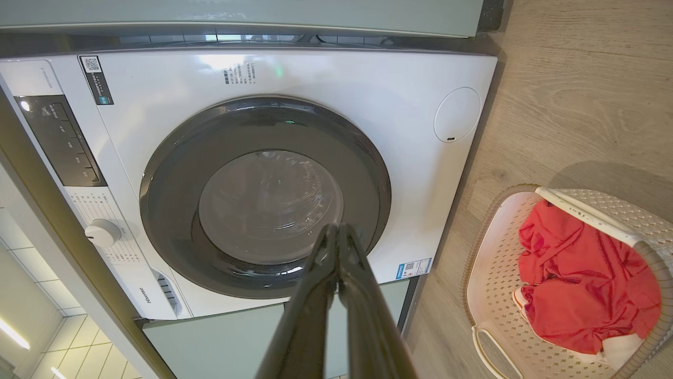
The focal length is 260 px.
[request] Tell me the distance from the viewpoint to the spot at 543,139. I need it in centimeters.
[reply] Approx. 45.6 centimetres.
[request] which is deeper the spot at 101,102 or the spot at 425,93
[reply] The spot at 425,93.
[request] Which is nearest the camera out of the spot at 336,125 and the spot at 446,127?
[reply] The spot at 336,125.
